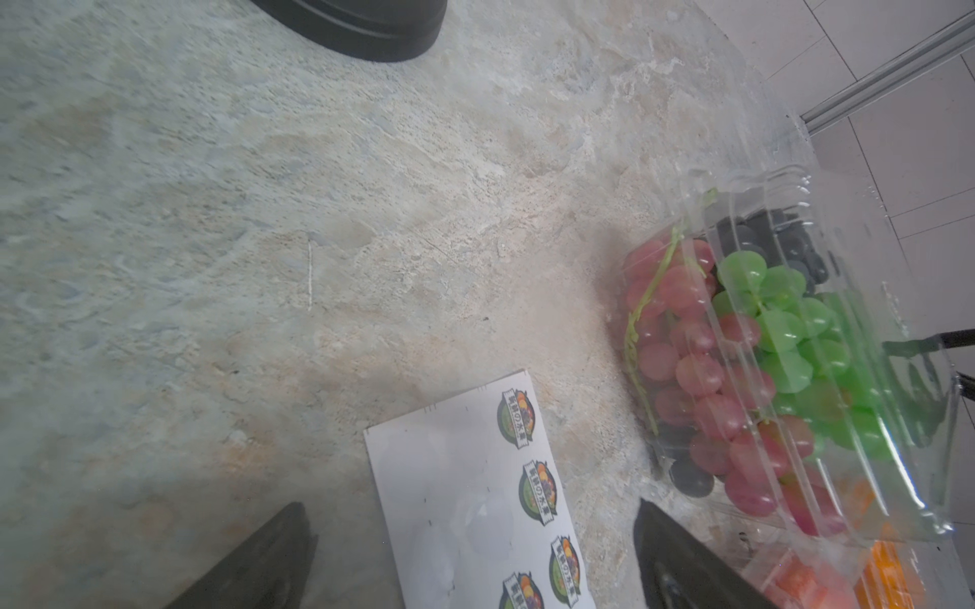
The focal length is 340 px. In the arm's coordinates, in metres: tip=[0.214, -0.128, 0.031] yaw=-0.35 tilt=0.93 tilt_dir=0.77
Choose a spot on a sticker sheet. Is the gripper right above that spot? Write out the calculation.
Sticker sheet: pixel (438, 475)
Going straight down, the gripper lands at: (436, 500)
Offset right in the image ≈ 0.000 m
Offset up in the image ≈ 0.008 m
Image right, in the arm's axes = (cos(yaw), sin(yaw)) = (cos(-0.35), sin(-0.35)) = (0.939, -0.343)
Image up, in the arm's axes = (-sin(yaw), cos(yaw)) = (0.343, 0.939)
Move = offset right × image right + offset up × image up = 0.000 × (0.939, -0.343) + 0.008 × (0.343, 0.939) = (0.003, 0.008) m
Target = tip + move = (0.214, -0.128) + (0.003, 0.008) = (0.217, -0.120) m
Length of the move = √(0.003² + 0.008²) = 0.009 m
Lined up (within 0.02 m)? 0.009 < 0.02, so yes
